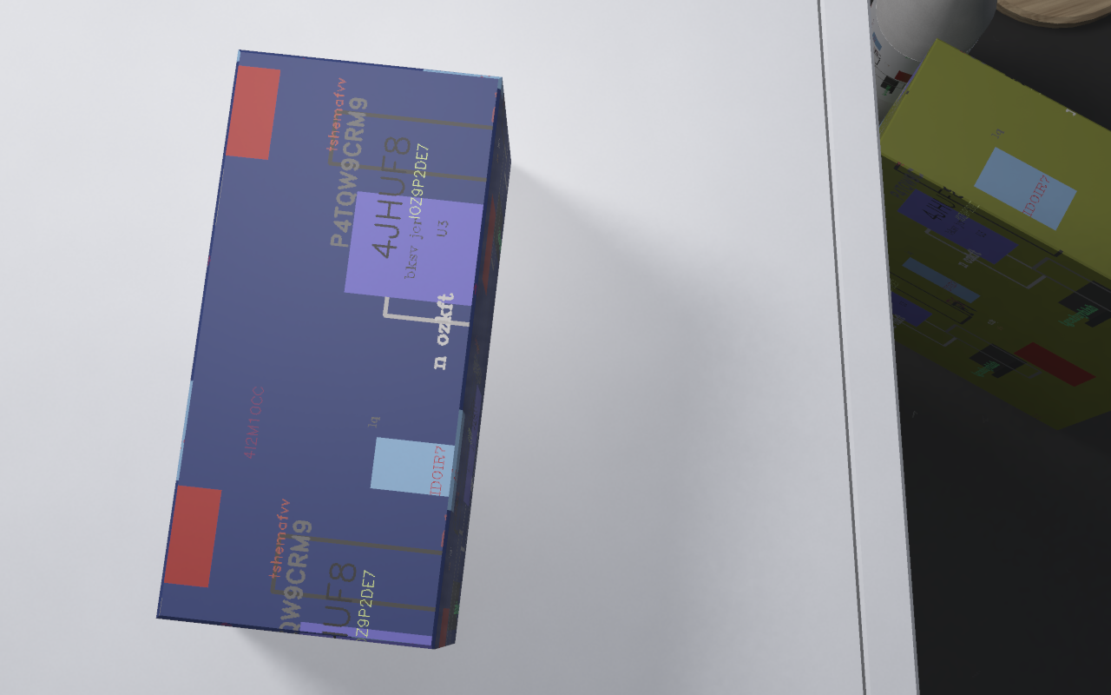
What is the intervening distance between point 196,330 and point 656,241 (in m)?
0.128

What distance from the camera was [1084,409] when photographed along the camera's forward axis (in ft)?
2.994

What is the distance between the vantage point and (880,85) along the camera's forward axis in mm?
957

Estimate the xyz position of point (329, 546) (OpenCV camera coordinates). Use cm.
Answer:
(-5.0, 4.4, 36.9)

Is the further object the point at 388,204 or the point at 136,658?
the point at 136,658

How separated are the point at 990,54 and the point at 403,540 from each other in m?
0.751

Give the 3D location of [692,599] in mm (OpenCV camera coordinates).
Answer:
(36, 66, 441)

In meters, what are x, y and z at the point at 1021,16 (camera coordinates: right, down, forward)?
(0.283, -0.201, 1.014)

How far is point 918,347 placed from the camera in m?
0.977

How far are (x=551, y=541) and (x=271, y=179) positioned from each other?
12.7 centimetres

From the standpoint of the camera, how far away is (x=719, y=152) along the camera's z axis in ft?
1.511

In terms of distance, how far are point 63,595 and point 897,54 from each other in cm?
60.4

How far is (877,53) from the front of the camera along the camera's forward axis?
92.7cm

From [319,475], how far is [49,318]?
124 mm

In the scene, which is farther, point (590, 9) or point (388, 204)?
point (590, 9)

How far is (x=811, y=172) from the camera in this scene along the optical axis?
46.0 centimetres

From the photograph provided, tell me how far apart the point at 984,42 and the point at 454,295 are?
0.726 metres

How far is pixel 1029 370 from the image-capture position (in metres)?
0.900

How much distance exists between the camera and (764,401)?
1.475 feet

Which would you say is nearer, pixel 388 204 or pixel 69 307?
pixel 388 204

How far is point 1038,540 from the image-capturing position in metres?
0.974
